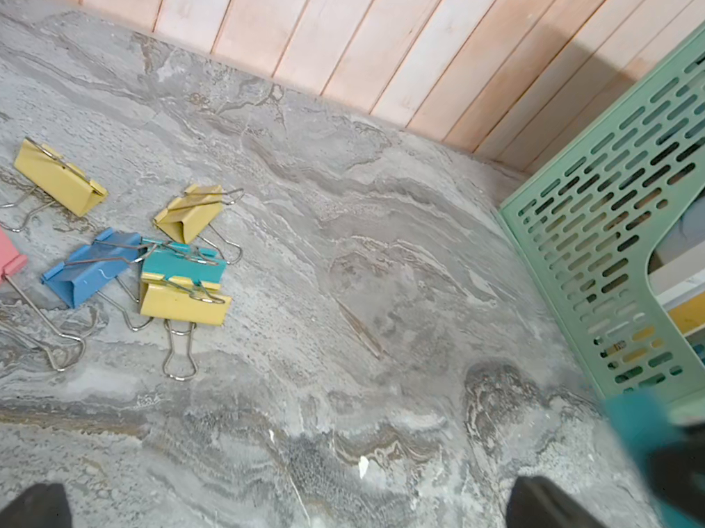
forward distance from the jaw tips along the gripper's axis to the yellow clip at 42,165: 20cm
the yellow clip at 42,165 left-right offset from the gripper axis: Left 15cm
